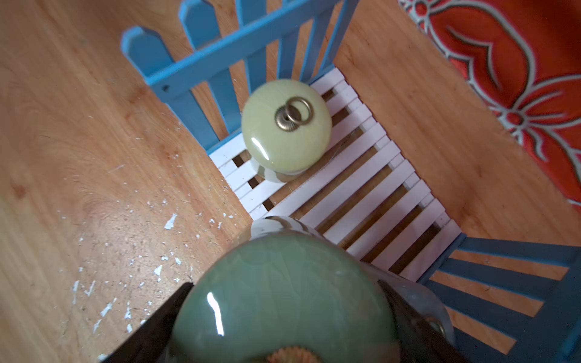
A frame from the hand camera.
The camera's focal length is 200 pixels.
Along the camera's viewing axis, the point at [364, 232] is 26.4 cm out.
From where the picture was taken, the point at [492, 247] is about 22.9 cm away.
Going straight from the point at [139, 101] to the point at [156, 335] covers 29.6 cm.
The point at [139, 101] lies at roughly 27.4 cm from the camera.
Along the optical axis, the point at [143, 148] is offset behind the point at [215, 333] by 20.4 cm.
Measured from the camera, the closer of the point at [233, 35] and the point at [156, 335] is the point at [156, 335].
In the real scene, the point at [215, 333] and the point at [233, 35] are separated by 15.8 cm, point to point.
